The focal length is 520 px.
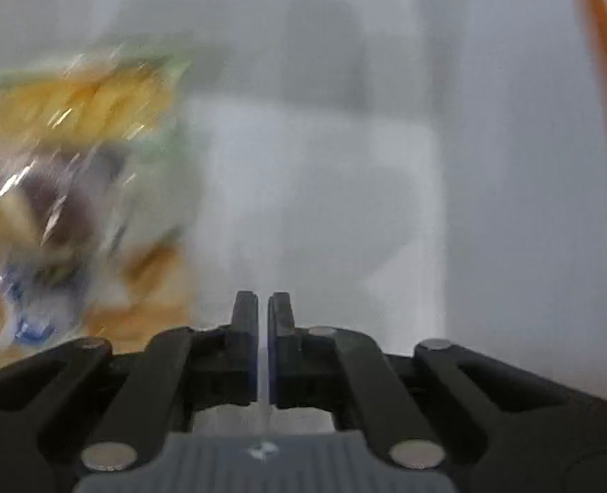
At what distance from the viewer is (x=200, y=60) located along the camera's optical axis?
20.2cm

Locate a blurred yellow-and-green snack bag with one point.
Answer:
[46,197]

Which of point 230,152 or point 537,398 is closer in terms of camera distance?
point 537,398

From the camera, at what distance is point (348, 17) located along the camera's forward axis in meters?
0.22

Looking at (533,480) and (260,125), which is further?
(260,125)

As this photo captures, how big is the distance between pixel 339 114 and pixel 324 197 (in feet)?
0.12

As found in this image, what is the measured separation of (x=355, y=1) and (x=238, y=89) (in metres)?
0.07

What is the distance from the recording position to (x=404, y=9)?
0.23 m

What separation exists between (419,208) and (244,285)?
79 mm

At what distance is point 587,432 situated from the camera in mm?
64

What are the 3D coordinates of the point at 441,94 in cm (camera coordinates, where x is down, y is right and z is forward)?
(-6.6, 6.2, 22.0)

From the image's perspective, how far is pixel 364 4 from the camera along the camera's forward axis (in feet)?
0.74

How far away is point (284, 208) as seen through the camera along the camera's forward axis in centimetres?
19.9

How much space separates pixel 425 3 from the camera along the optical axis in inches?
8.85

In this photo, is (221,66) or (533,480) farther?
(221,66)

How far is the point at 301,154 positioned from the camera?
0.20 metres

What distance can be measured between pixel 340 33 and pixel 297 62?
0.03 meters

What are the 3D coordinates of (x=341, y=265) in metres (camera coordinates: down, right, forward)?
(0.007, 0.015, 0.199)
